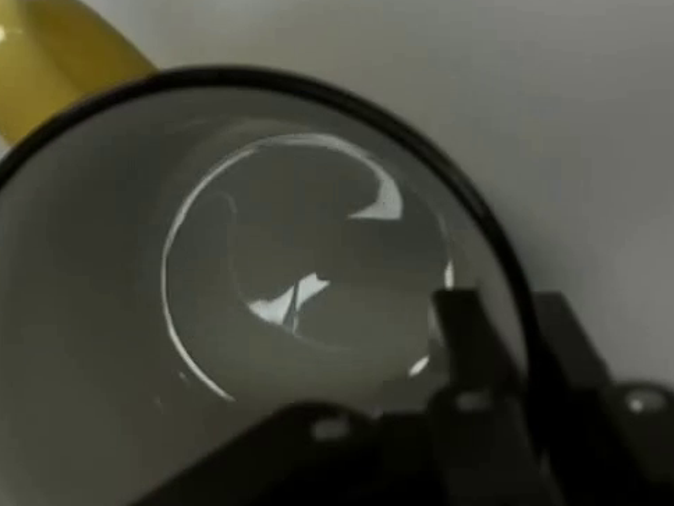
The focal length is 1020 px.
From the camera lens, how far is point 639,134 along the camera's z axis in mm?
231

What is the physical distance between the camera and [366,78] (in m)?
0.235

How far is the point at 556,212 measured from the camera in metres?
0.234

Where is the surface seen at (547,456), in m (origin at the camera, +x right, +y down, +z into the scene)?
(0.030, 0.029, 0.145)

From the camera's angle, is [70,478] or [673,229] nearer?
[70,478]

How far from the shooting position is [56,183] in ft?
0.594

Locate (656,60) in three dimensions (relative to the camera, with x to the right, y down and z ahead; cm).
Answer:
(7.1, -4.3, 22.9)

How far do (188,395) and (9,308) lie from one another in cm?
4.9

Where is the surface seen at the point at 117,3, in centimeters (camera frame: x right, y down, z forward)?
(-5.2, -5.9, 23.9)

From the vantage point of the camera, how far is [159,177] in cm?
20.8

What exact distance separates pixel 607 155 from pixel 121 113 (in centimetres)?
11.5

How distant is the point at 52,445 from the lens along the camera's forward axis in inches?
7.37

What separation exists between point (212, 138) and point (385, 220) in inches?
1.68

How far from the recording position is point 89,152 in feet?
0.595

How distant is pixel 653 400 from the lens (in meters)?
0.129

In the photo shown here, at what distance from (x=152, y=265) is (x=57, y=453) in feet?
0.150

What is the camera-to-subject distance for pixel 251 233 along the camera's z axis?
8.90 inches

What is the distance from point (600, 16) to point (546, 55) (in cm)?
1.5

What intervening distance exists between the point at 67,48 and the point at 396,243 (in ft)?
0.265

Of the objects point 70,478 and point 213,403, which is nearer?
point 70,478

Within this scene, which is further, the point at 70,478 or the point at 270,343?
the point at 270,343
